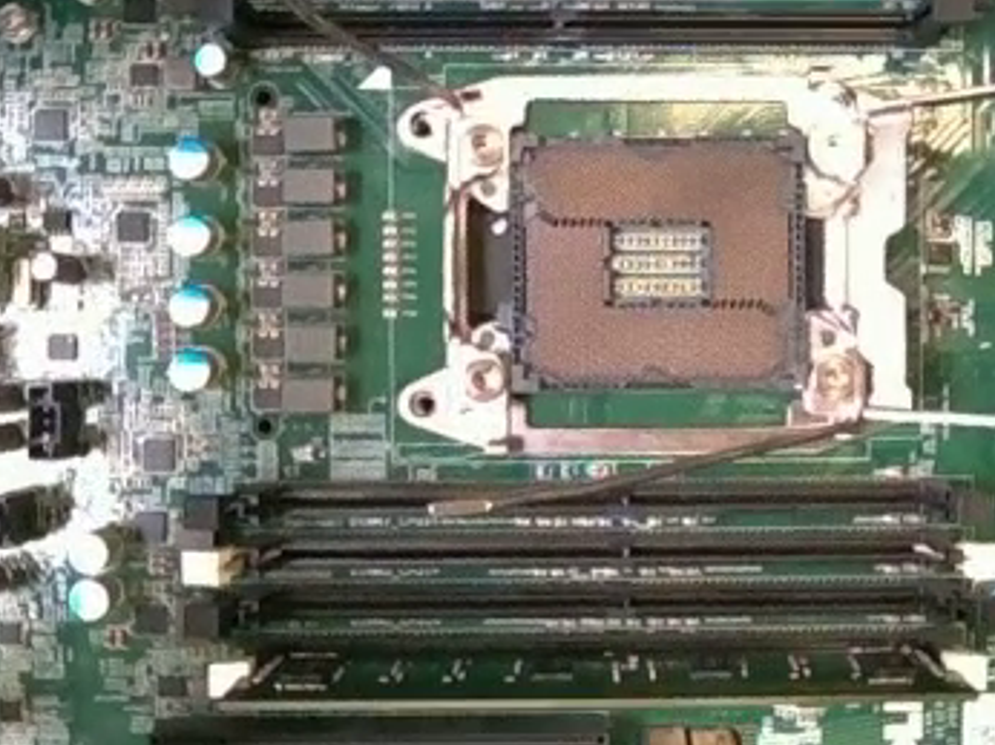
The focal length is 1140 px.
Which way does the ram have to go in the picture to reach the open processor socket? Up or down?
up
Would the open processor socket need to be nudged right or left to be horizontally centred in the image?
left
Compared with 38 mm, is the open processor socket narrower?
no
